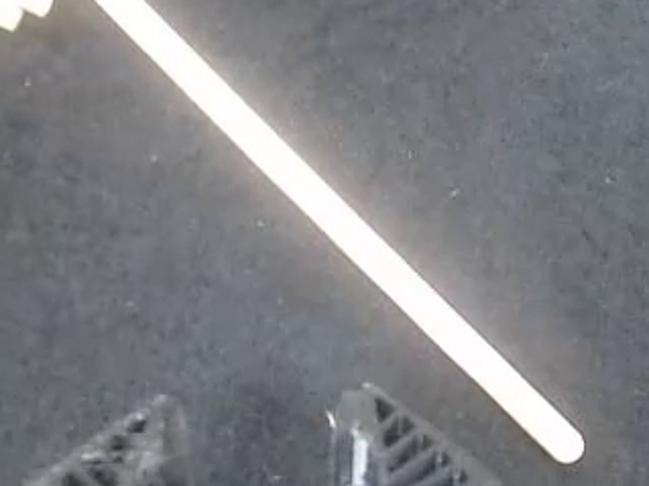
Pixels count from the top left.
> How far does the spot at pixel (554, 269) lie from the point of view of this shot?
about 0.169 m
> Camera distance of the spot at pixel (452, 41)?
about 0.177 m
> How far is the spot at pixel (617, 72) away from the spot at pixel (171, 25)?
about 0.085 m
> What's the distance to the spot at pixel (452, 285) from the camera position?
about 0.163 m
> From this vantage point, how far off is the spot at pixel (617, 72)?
about 0.183 m
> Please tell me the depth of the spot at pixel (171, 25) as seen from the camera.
about 0.164 m
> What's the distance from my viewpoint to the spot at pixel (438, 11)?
about 0.178 m
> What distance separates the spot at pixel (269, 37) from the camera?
about 0.168 m
